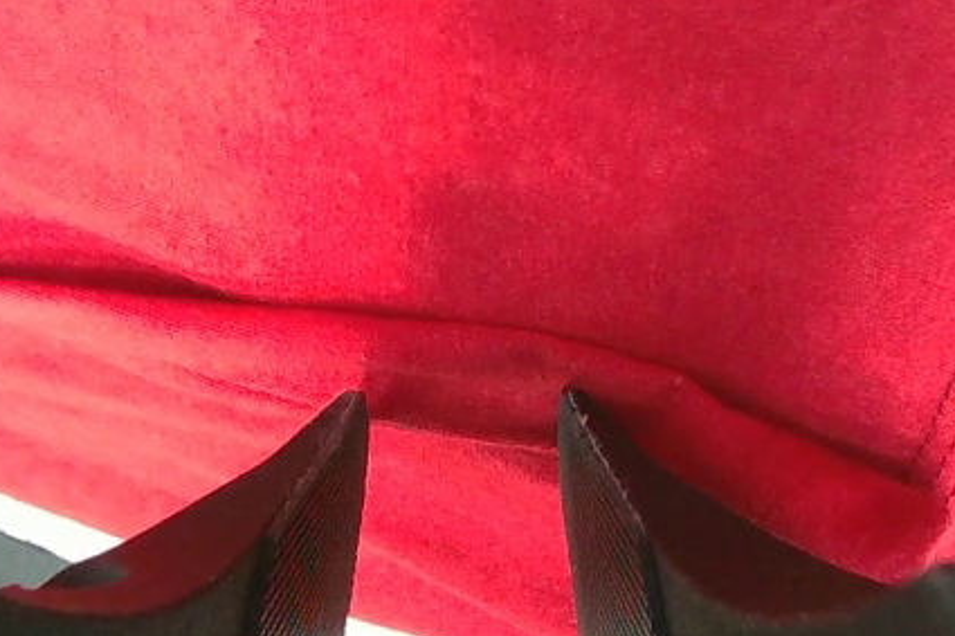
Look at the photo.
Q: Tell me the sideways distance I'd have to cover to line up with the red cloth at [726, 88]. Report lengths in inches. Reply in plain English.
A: For the fingers to line up with the red cloth, the hand should shift 1.2 inches right.
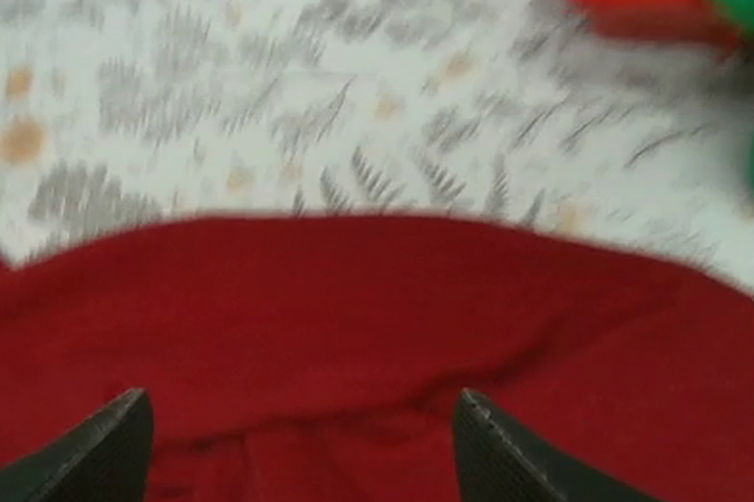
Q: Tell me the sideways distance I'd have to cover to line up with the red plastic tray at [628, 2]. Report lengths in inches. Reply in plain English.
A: For the fingers to line up with the red plastic tray at [628, 2], the hand should shift 4.9 inches right.
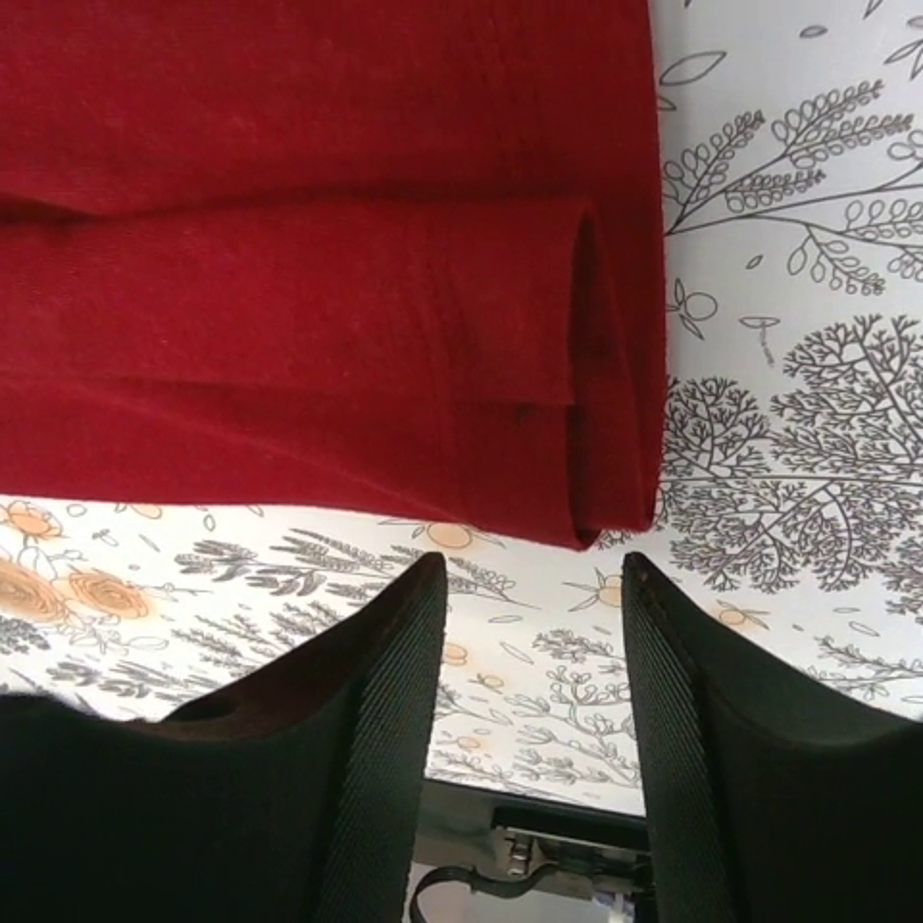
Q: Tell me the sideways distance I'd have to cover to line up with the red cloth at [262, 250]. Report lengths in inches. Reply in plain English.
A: For the fingers to line up with the red cloth, the hand should shift 1.8 inches left.
